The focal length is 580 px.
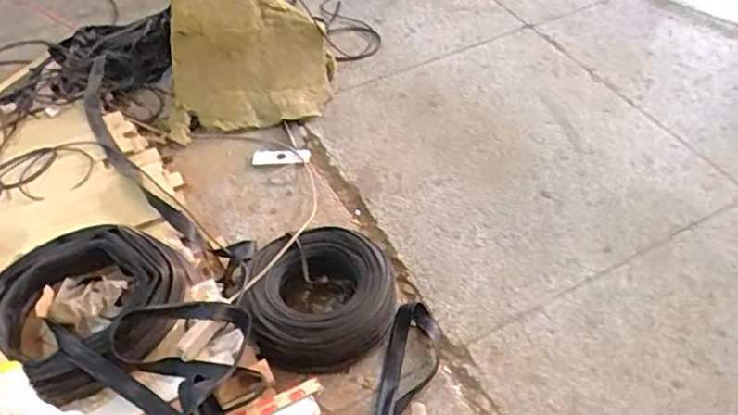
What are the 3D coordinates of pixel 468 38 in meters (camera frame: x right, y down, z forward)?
(0.405, -0.687, 2.351)

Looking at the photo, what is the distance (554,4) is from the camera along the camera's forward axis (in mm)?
2415

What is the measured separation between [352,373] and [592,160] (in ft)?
3.481

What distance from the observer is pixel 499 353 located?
1.493 metres

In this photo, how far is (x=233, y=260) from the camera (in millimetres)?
1700

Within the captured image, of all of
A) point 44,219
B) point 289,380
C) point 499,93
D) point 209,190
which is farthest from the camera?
point 499,93

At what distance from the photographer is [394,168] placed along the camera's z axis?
6.431ft

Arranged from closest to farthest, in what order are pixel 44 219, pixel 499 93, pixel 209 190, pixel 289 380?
1. pixel 289 380
2. pixel 44 219
3. pixel 209 190
4. pixel 499 93

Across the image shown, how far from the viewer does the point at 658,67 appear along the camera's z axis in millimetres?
2162

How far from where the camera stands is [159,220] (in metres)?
1.654

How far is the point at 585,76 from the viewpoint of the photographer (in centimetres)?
215.7

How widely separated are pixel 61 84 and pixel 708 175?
2246 mm

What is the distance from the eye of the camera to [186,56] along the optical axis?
6.591ft

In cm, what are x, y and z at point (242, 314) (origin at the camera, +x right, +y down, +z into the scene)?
(-32.0, 27.0, 146.2)

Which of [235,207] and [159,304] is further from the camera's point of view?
[235,207]

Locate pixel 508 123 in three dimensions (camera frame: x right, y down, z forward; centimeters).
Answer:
(49.5, -29.8, 205.5)

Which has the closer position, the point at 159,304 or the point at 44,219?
the point at 159,304

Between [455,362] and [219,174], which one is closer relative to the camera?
[455,362]

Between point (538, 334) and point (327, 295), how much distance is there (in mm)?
570

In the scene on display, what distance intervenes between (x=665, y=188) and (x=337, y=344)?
115.1cm

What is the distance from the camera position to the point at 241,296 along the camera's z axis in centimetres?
148.4

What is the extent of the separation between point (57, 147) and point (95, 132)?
129 millimetres

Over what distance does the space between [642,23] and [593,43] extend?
0.641ft
